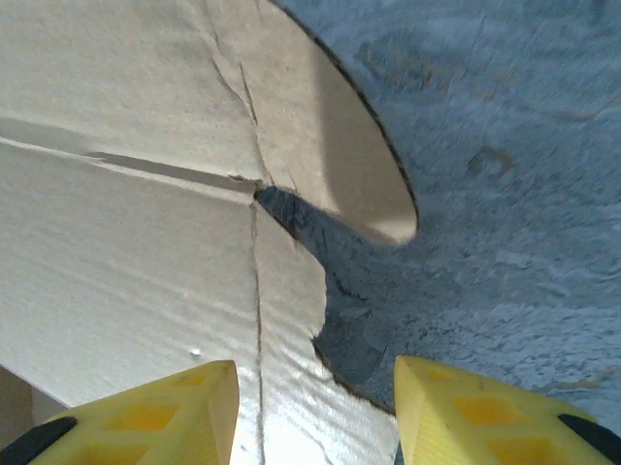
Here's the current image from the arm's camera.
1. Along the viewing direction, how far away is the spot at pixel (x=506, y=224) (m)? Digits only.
0.139
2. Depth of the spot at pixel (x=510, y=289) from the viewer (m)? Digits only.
0.142
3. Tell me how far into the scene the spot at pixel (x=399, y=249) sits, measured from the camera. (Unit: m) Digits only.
0.161
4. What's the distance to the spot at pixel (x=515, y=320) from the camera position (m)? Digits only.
0.143
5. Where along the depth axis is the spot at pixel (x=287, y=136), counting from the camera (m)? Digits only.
0.175
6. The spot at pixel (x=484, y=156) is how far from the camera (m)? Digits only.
0.138
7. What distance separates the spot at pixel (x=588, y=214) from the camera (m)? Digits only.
0.126
